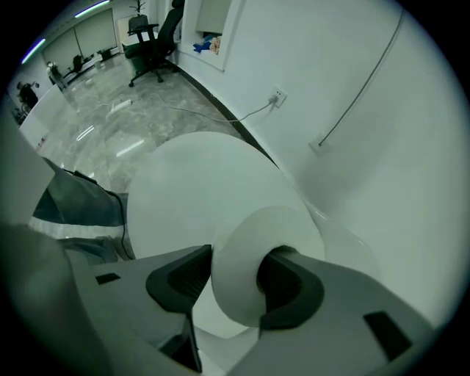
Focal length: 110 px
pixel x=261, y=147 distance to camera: 32 in
